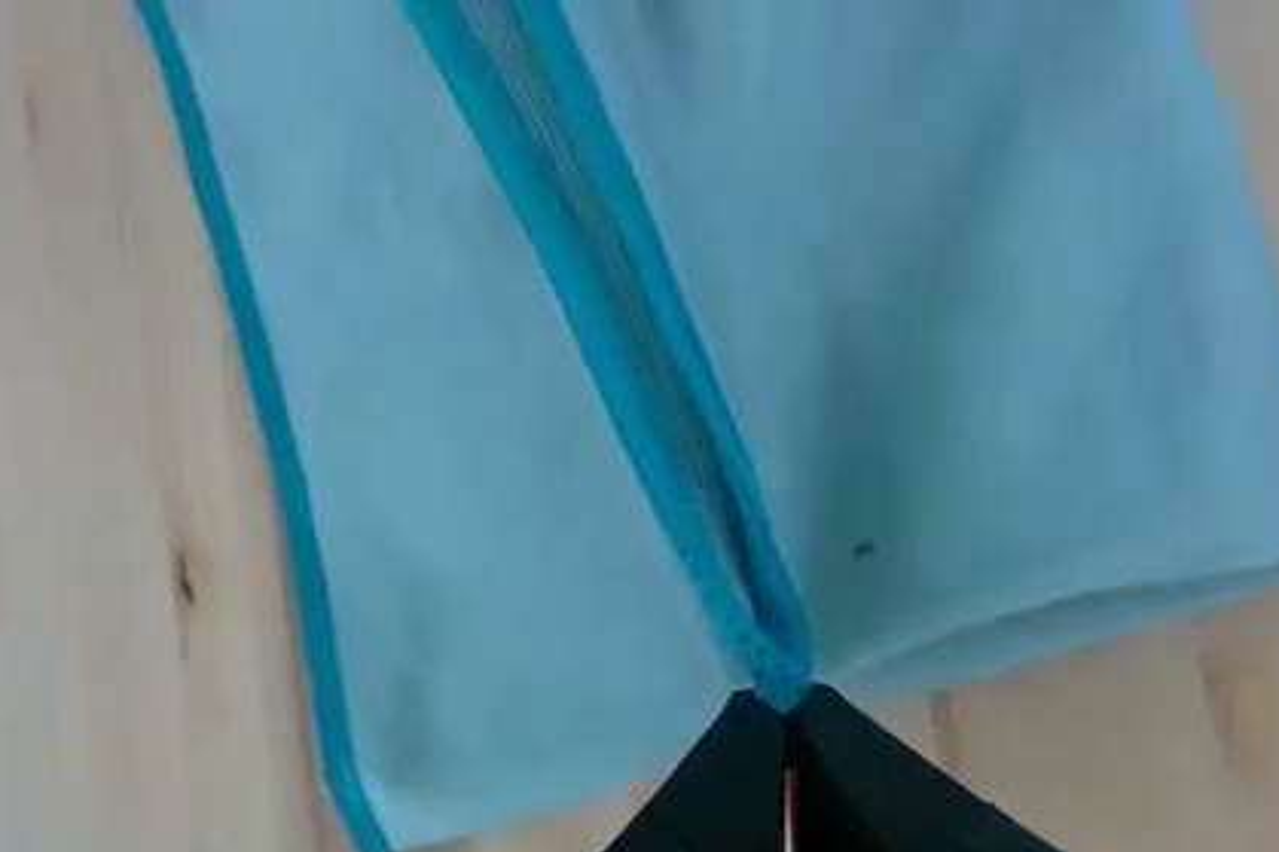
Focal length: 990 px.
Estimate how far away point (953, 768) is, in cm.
16.7
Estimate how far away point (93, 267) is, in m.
0.217
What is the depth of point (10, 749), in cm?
21.3
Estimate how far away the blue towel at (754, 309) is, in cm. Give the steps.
True span ~ 18.7 cm
Edges: (263, 428), (1245, 191)
Span in the image = sqrt((1245 - 263)**2 + (428 - 191)**2) = 1010 px
Depth = focal length * true span / span in the image = 990 * 18.7 / 1010 = 18.3 cm
